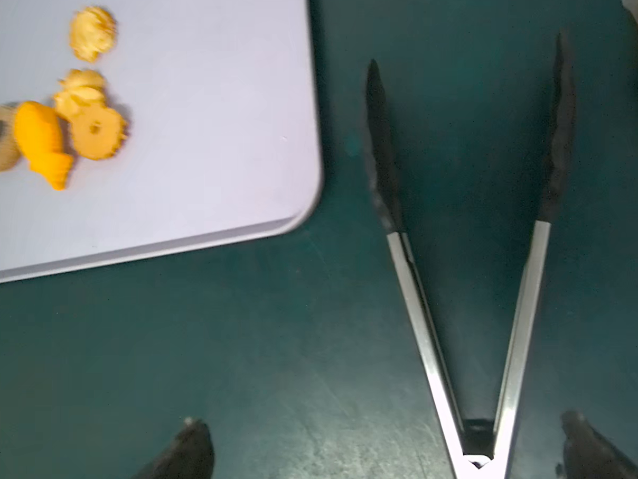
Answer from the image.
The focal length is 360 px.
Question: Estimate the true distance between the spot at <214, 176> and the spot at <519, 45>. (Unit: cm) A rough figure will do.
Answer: ~21 centimeters

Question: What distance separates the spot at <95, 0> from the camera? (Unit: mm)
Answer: ~343 millimeters

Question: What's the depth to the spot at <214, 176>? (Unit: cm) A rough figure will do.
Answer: ~27 centimeters

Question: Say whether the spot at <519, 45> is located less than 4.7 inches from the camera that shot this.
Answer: no

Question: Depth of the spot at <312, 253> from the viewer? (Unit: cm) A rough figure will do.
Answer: ~23 centimeters

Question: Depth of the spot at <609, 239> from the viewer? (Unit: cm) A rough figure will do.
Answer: ~16 centimeters

